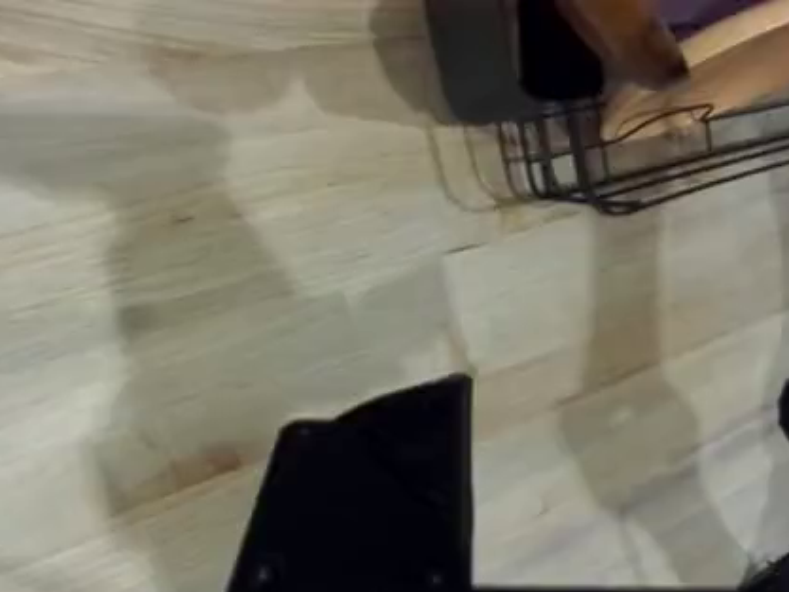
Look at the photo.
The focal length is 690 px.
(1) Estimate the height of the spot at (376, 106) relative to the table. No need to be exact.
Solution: 0 mm
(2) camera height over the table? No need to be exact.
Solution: 414 mm
